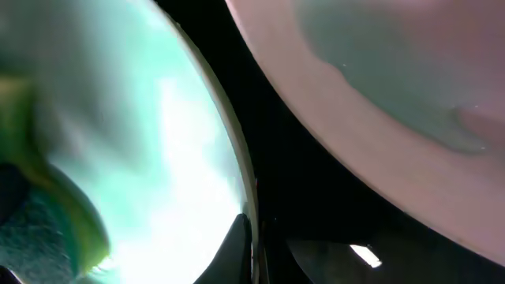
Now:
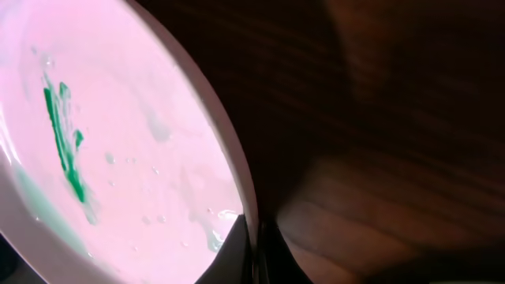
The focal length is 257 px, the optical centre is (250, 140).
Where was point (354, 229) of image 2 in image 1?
out of view
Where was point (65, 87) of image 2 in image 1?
out of view
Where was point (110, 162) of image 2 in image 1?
out of view
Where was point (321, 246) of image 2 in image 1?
out of view
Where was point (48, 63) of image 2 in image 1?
out of view
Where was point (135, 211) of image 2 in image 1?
out of view
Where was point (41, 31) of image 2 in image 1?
out of view
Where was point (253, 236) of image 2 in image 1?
on the gripper
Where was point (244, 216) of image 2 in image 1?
on the gripper
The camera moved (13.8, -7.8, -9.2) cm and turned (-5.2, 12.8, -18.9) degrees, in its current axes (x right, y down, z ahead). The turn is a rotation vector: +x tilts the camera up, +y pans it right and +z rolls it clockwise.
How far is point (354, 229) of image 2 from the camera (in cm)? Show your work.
Match in image 1: out of view, so can't triangulate
Depth by eye: about 11.8 cm
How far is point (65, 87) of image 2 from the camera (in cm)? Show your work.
Match in image 1: out of view, so can't triangulate
Depth by eye: about 13.4 cm
